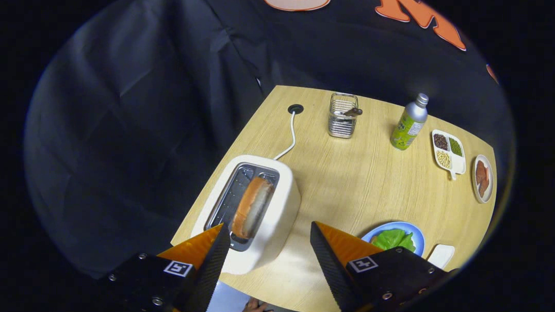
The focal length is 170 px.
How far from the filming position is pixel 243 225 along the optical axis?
6.87 inches

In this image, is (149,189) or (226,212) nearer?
(226,212)

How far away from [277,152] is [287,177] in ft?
0.788

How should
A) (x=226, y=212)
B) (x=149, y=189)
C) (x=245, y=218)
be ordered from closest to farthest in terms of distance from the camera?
(x=245, y=218), (x=226, y=212), (x=149, y=189)

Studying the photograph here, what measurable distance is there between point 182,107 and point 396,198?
0.908m

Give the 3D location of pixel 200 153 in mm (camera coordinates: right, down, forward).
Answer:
(-404, -13, 831)

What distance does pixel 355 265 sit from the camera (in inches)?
2.50

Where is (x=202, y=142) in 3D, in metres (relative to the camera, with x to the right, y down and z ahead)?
(-0.398, -0.086, 0.836)

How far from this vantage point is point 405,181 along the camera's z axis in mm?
344

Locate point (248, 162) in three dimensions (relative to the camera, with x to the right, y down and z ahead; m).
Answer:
(-0.048, 0.012, 0.276)

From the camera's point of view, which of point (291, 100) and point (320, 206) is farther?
point (291, 100)

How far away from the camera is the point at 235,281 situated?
0.288m

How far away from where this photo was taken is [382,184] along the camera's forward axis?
0.360m

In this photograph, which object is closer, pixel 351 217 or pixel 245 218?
pixel 245 218

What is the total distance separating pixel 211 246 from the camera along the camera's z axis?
0.312ft

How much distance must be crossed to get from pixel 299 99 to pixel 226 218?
53.8cm

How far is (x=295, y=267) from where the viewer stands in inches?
11.50

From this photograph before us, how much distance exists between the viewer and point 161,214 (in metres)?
0.605

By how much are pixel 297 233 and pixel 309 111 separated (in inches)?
17.14

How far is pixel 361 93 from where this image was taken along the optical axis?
64.4 cm

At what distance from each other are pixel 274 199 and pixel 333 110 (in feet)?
1.092

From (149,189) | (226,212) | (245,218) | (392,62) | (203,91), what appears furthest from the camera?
(203,91)

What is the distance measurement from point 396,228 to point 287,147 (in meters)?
0.385
